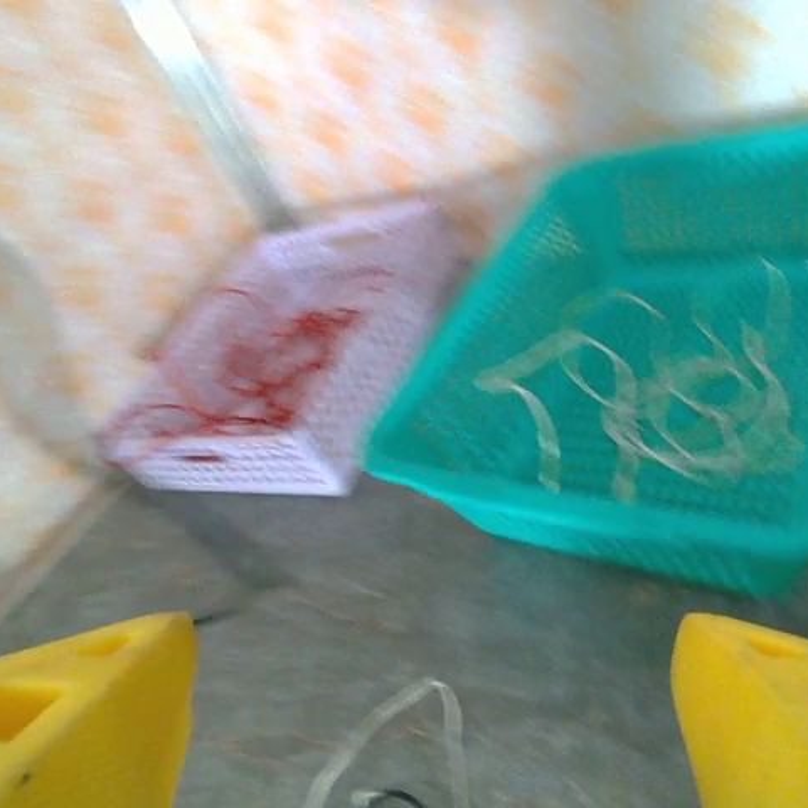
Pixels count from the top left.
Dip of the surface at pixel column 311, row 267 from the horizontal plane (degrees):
87
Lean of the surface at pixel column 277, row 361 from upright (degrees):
88
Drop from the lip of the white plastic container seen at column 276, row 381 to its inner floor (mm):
76
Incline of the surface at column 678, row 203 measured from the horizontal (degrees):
86
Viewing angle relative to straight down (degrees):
54
